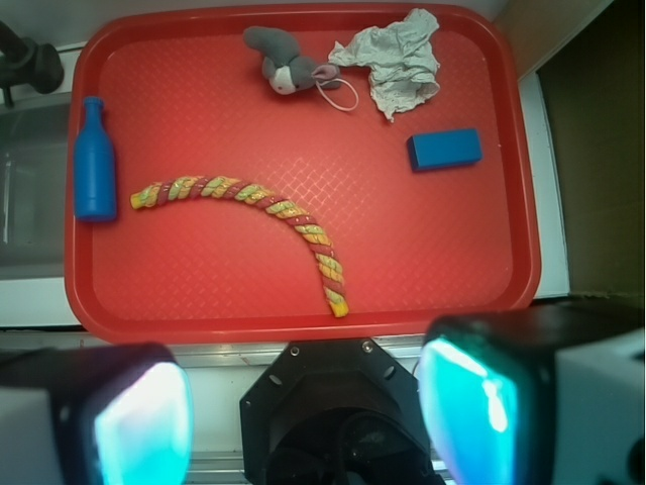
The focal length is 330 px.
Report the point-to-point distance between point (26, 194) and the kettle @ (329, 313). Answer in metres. Kettle not found
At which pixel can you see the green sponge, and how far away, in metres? Green sponge not visible
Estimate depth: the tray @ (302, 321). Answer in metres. 0.281 meters
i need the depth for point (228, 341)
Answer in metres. 0.275 meters
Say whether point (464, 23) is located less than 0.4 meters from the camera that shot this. Yes
